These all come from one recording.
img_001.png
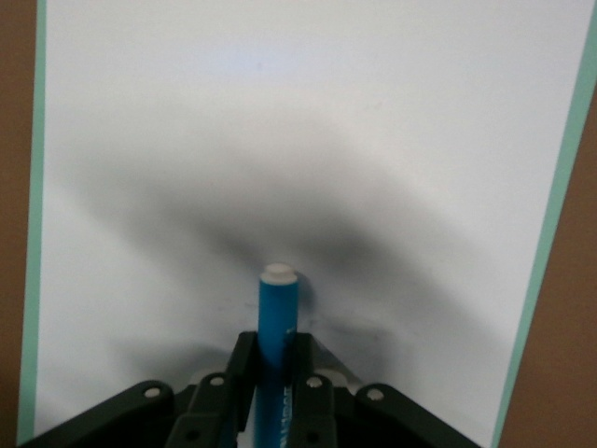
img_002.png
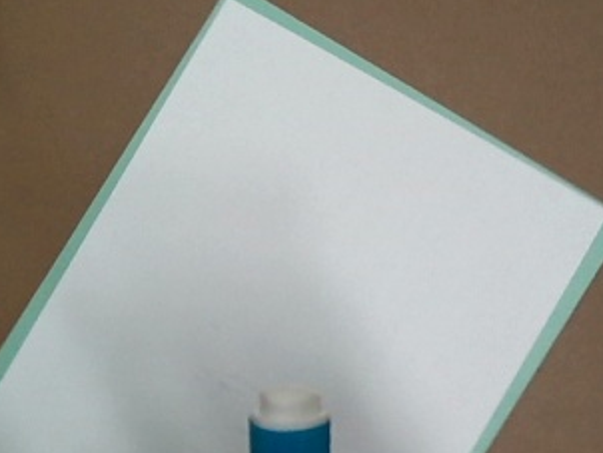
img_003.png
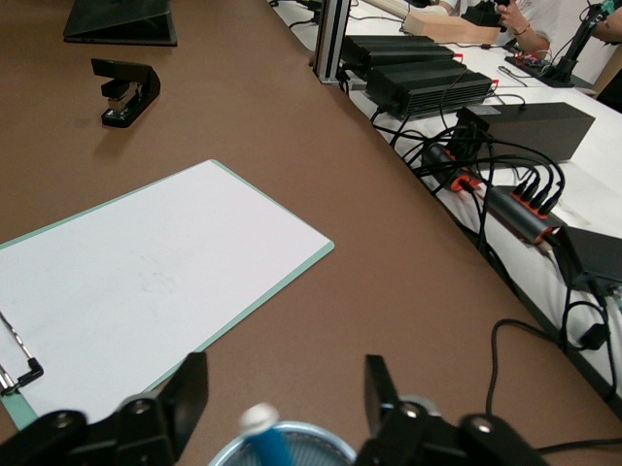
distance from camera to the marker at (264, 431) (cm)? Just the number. 18.7
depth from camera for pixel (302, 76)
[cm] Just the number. 77.9
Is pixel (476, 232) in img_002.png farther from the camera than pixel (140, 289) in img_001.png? yes
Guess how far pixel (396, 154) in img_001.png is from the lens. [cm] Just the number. 14.6
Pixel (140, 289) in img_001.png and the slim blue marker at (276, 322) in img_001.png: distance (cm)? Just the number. 6.4
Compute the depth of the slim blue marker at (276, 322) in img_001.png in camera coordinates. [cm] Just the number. 14.2
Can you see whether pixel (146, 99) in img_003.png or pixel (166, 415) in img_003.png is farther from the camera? pixel (146, 99) in img_003.png
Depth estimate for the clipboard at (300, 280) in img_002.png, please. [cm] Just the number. 36.7
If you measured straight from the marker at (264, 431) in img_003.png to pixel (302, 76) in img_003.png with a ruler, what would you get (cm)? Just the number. 73.1
